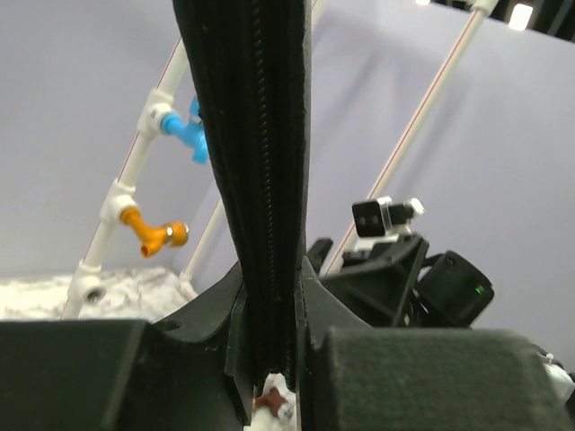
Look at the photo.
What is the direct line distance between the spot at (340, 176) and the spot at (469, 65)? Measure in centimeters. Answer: 36.0cm
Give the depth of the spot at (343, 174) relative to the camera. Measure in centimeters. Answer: 86.7cm
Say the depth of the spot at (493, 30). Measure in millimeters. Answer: 715mm
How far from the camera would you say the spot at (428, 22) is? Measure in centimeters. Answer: 77.9cm
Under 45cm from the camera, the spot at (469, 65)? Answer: no
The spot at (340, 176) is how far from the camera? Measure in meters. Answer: 0.870m
